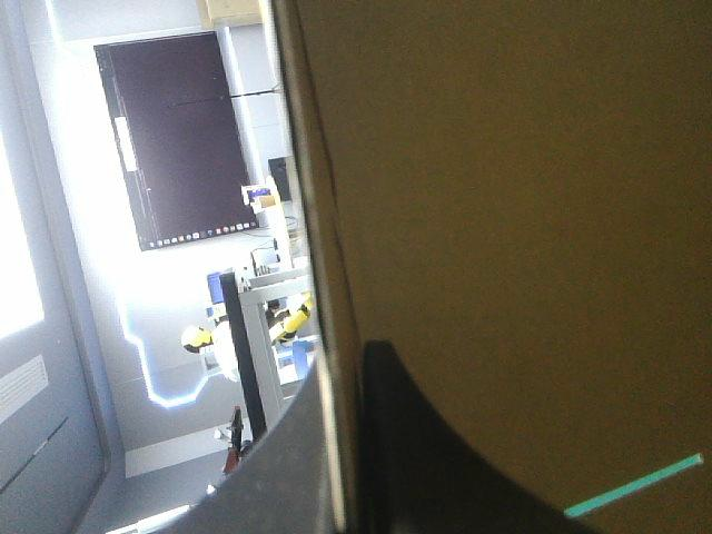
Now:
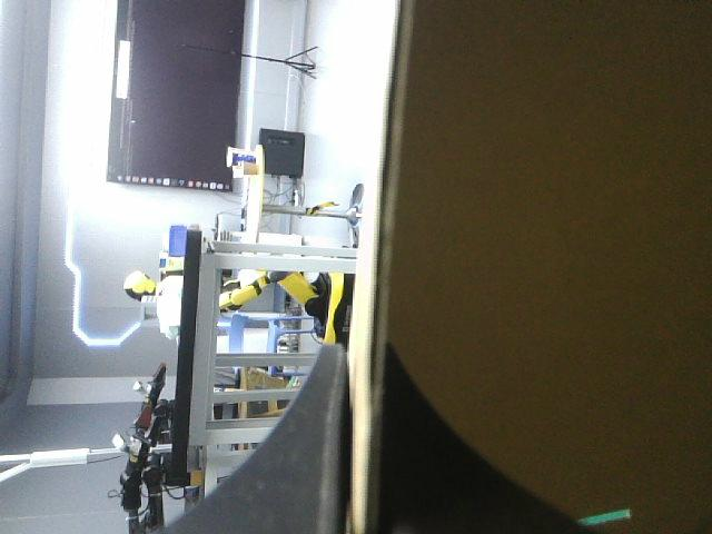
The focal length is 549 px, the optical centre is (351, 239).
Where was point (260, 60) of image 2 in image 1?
[250, 96]
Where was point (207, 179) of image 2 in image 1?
[232, 222]
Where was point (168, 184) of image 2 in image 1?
[198, 237]
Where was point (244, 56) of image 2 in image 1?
[233, 97]
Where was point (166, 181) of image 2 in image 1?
[195, 235]
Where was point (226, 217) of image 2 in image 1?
[261, 252]
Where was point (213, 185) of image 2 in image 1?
[239, 226]
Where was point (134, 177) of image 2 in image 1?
[165, 240]
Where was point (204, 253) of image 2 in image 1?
[242, 292]
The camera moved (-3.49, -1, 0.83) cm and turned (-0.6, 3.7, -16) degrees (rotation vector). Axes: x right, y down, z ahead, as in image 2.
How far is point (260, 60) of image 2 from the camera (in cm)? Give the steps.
Same point in image 1: (250, 96)
Lens distortion: small
Without the rotation = (250, 96) rotated by (0.6, -3.7, 16) degrees = (258, 61)
Shift in x = 258 - 260 = -2 px, too small to triangulate
Depth by eye ≈ 666.2 cm
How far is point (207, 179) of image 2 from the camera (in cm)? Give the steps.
Same point in image 1: (232, 222)
Lens distortion: small
Without the rotation = (232, 222) rotated by (0.6, -3.7, 16) degrees = (205, 178)
Shift in x = 205 - 207 = -2 px, too small to triangulate
Depth by eye ≈ 664.7 cm
